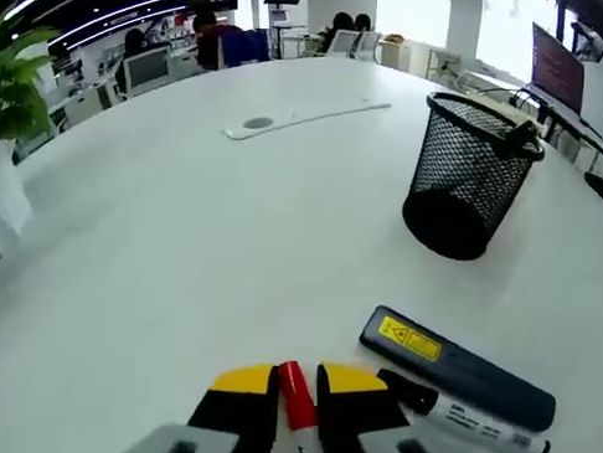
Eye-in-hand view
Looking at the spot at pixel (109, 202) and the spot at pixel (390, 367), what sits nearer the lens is the spot at pixel (390, 367).
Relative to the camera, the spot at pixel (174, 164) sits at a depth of 0.263 metres.
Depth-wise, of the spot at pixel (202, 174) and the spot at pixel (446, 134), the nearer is the spot at pixel (446, 134).
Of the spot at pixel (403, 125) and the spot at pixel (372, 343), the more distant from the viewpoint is the spot at pixel (403, 125).
